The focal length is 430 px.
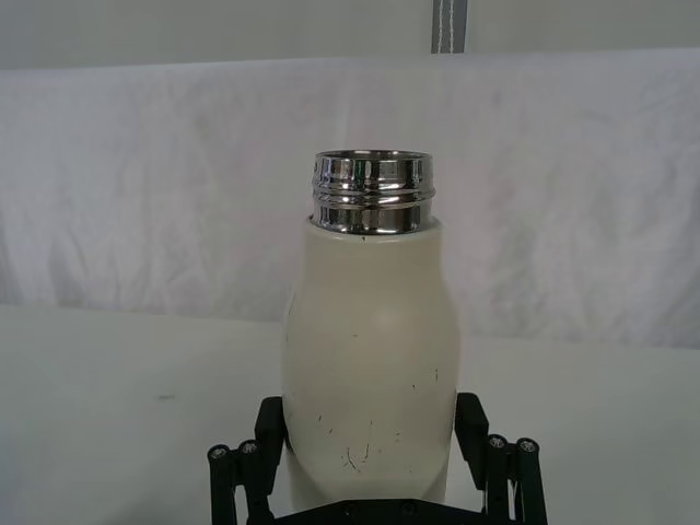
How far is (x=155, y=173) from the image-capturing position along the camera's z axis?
0.58 meters

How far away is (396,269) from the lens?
133 mm

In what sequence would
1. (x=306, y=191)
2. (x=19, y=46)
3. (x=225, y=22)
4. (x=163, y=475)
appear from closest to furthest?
(x=163, y=475) → (x=306, y=191) → (x=225, y=22) → (x=19, y=46)

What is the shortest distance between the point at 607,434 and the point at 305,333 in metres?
0.31

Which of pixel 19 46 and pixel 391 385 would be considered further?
pixel 19 46

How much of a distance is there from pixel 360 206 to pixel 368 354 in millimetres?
46

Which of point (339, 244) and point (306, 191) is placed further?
point (306, 191)

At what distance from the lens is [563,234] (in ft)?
1.68

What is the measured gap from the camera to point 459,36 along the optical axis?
664mm

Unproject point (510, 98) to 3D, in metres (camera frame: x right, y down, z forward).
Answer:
(0.171, -0.188, 0.473)

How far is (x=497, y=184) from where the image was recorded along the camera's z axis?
50.6 cm

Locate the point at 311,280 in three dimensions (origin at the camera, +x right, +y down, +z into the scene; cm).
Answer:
(-1.4, 0.4, 14.1)

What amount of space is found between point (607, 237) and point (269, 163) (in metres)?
0.42

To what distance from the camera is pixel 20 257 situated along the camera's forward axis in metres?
0.66

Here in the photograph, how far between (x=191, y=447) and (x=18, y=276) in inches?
21.31

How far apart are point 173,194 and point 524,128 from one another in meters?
0.45

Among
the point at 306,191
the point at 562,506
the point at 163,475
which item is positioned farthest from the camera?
the point at 306,191

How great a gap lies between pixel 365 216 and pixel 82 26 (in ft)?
3.03

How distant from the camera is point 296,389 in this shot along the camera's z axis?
14.7cm

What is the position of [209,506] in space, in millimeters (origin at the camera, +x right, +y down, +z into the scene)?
(-96, 156, 280)

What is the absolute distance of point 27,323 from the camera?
1.788 ft

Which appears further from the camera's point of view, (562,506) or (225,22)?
(225,22)

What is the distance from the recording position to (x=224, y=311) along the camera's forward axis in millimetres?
628
